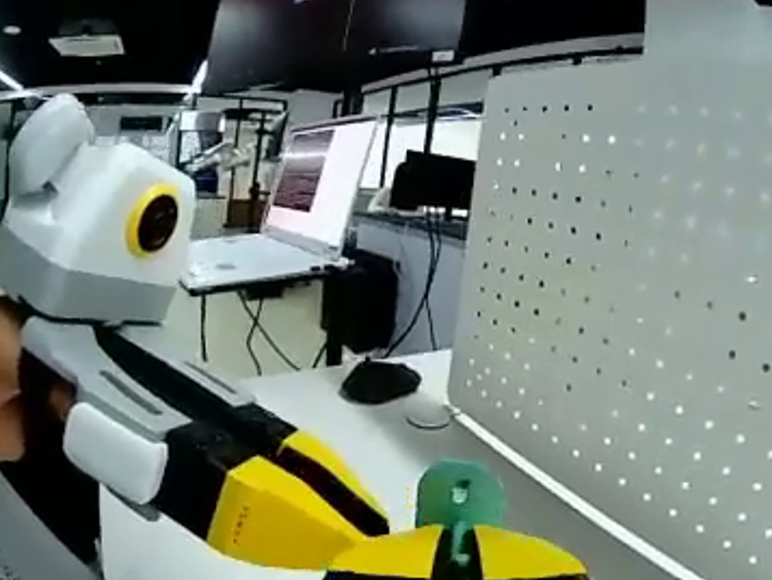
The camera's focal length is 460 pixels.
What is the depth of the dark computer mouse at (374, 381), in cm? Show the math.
Actual size ≈ 9.1 cm
Endpoints: (344, 381), (418, 381)
Apparent size = 418 - 344 = 74 px
Distance = focal length · actual size / apparent size = 460 · 9.1 / 74 = 56.6 cm
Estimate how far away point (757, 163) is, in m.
0.23
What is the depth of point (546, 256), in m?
0.39
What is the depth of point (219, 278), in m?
0.59
